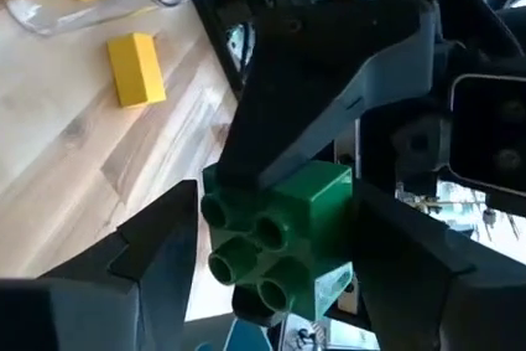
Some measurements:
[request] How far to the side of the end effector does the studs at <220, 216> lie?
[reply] left by 0.012 meters
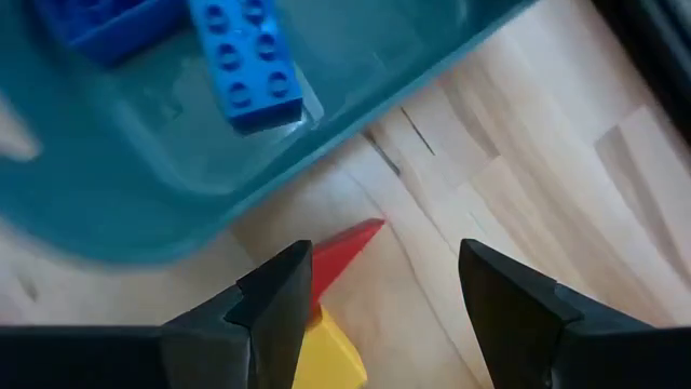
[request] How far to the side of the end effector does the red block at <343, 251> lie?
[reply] left by 0.013 meters
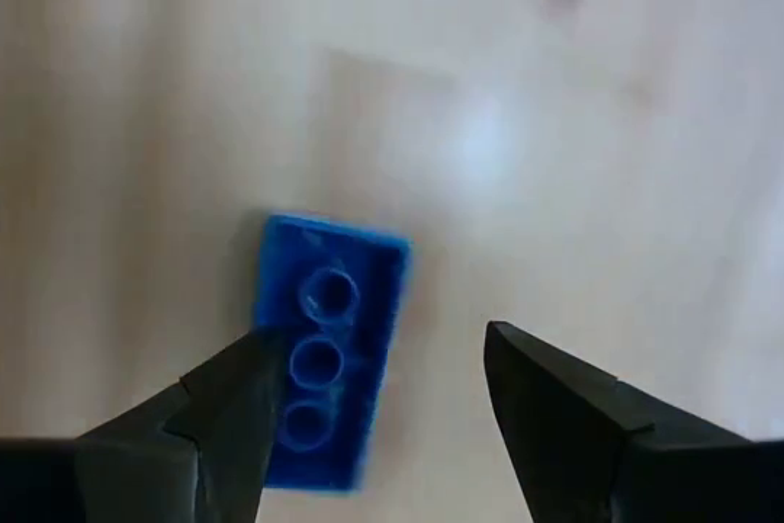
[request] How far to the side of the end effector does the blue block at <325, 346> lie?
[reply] left by 0.013 meters
